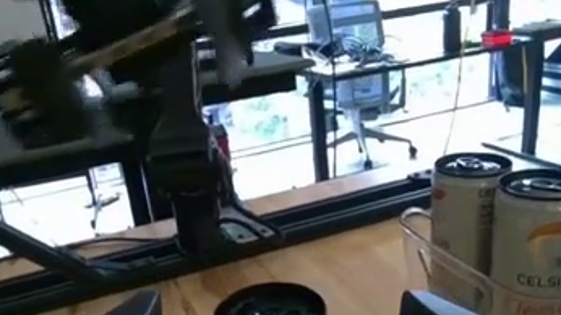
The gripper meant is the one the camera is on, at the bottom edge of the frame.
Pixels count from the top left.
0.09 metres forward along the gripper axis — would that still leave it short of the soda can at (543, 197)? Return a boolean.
True
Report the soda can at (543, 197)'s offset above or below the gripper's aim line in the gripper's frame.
Down 0.045 metres
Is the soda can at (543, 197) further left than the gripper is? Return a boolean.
False
